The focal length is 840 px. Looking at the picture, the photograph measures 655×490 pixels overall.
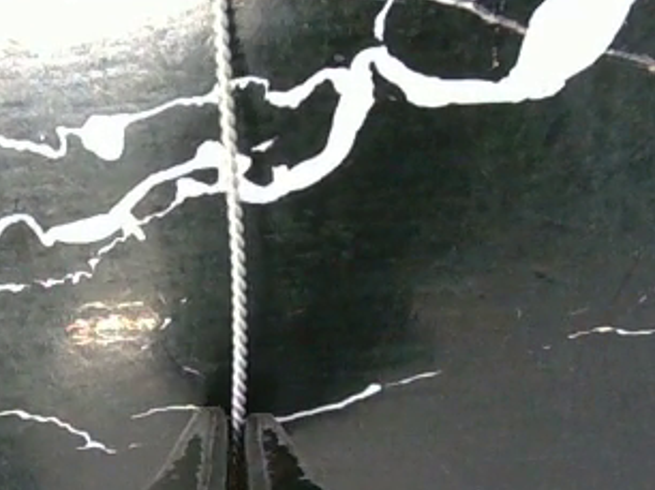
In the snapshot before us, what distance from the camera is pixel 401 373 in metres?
0.14

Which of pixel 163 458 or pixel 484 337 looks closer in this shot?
pixel 163 458

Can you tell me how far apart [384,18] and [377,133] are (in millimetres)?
17

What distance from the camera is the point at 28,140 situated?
0.422ft

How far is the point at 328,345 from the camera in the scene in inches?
5.64

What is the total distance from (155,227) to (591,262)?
0.230 feet

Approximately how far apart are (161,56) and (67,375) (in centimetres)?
5.8

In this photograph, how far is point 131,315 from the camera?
0.459ft

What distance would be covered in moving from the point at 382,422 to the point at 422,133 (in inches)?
2.04

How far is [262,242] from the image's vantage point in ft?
0.45

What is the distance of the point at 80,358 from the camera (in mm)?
143

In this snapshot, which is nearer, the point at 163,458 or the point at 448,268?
the point at 163,458

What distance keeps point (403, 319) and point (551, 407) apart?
0.03m

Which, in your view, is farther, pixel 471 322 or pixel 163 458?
pixel 471 322

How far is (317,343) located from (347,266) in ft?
0.05

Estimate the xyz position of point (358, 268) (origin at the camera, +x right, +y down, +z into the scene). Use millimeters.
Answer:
(5, 4, 138)

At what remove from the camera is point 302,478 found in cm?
10.5

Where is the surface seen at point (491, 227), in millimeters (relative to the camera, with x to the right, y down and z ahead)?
(26, -2, 136)

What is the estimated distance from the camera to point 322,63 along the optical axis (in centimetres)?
12.6

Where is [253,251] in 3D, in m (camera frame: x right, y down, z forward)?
(-0.012, 0.001, 0.136)

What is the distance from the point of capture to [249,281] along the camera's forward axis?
13.8 centimetres
